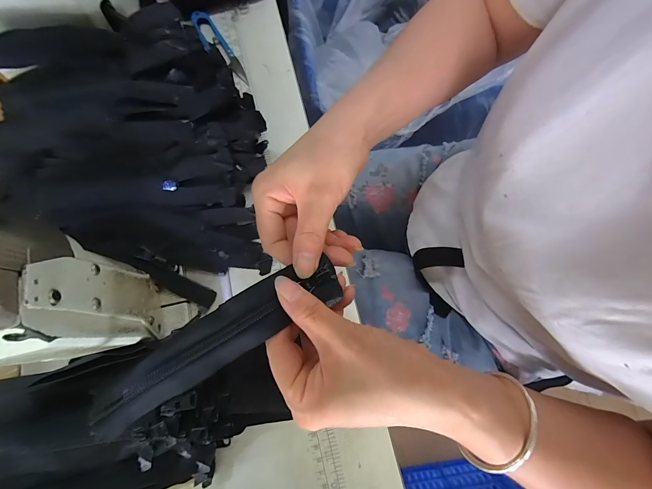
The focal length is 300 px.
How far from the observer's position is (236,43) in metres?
0.361

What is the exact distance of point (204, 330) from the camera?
18.4 centimetres

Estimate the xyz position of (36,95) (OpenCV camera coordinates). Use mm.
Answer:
(-249, -128, 260)

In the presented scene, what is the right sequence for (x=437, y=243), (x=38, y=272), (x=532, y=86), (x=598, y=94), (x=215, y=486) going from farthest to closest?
(x=437, y=243)
(x=215, y=486)
(x=532, y=86)
(x=598, y=94)
(x=38, y=272)

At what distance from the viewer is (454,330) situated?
0.376 m

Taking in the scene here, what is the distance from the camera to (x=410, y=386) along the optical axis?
0.541 feet

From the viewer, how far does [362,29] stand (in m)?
0.572

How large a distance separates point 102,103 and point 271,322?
23.9cm

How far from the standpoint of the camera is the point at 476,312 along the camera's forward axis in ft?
1.164

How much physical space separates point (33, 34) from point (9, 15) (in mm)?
32

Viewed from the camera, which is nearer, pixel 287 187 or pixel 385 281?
pixel 287 187

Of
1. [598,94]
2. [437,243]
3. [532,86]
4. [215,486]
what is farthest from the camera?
[437,243]

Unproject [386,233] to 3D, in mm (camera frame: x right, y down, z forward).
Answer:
(101, -18, 493)

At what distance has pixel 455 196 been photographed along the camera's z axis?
0.375 metres

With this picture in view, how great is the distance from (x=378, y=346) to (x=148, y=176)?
0.800 ft

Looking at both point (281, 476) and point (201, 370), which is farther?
point (281, 476)

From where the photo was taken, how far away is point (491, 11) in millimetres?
276

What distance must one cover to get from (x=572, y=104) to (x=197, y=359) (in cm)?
27.5

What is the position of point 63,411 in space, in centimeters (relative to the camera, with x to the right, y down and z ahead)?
(-20.2, 12.8, 23.4)

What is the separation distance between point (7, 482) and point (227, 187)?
10.50 inches

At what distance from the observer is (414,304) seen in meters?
0.389

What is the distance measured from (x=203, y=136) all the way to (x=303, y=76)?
369mm

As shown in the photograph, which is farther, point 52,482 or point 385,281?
point 385,281
